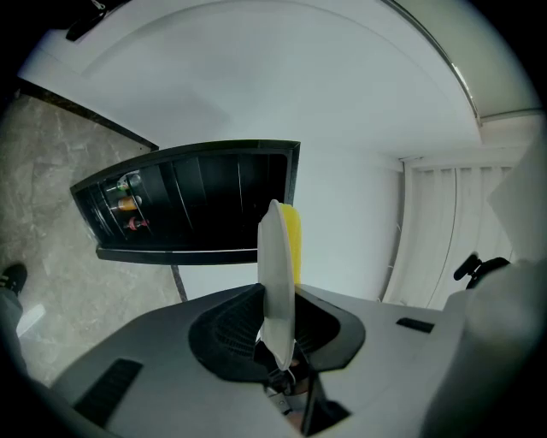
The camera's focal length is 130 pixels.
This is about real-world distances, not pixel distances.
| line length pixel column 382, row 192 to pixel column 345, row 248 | 84.1cm |
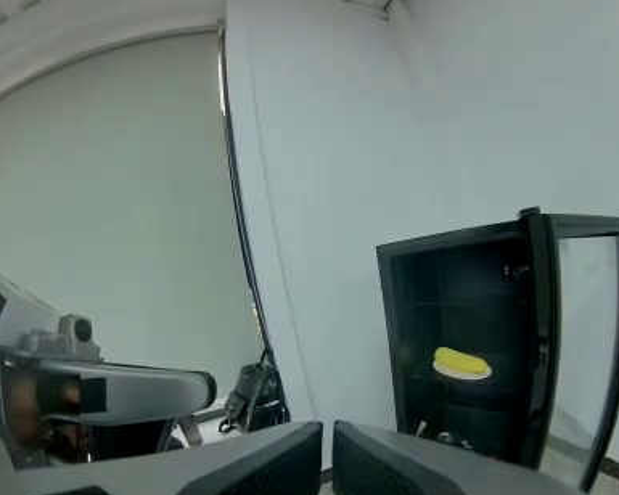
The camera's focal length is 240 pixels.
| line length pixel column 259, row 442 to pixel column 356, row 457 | 3.8cm |
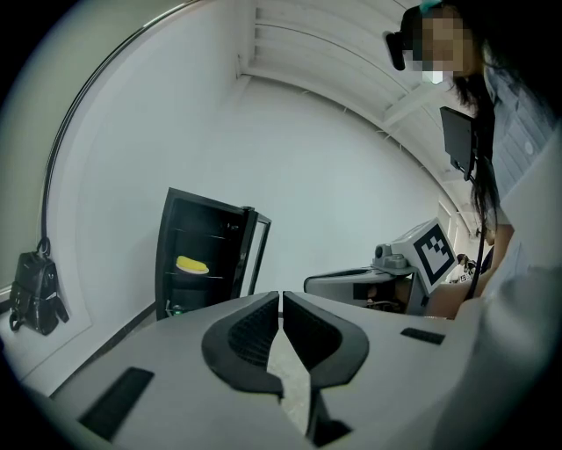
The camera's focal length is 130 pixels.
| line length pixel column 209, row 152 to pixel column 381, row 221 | 219.7cm |
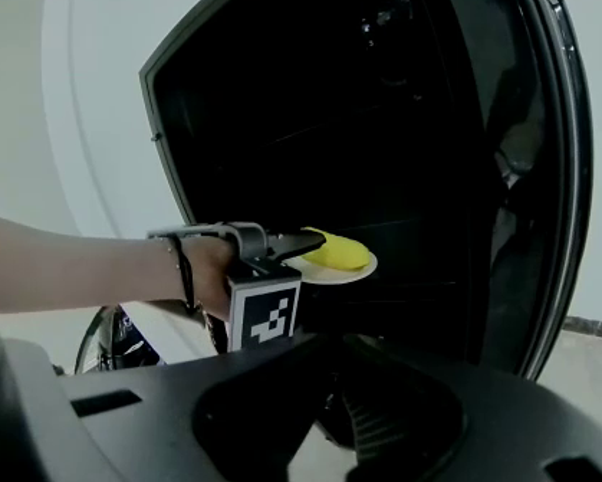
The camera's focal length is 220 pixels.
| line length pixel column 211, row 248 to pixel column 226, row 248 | 1.1cm |
